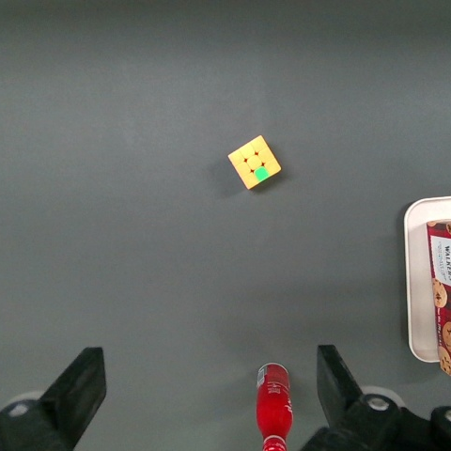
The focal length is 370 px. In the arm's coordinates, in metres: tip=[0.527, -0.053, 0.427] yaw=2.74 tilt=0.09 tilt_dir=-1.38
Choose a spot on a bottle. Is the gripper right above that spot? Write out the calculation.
Bottle: pixel (272, 407)
Going straight down, the gripper lands at: (239, 238)
Gap right in the image ≈ 0.048 m
Gap up in the image ≈ -0.220 m
Image right, in the arm's axes = (cos(yaw), sin(yaw)) = (cos(2.74), sin(2.74)) = (-0.920, 0.391)
Image up, in the arm's axes = (-sin(yaw), cos(yaw)) = (-0.391, -0.920)
Move = gap right * image right + gap up * image up = 0.048 * (-0.920, 0.391) + (-0.220) * (-0.391, -0.920) = (0.042, 0.221) m
Target = tip + move = (0.527, -0.053) + (0.042, 0.221) = (0.569, 0.168) m
Distance to move = sqrt(0.042^2 + 0.221^2) = 0.225 m
Lined up (within 0.02 m)? 0.225 >= 0.02, so no
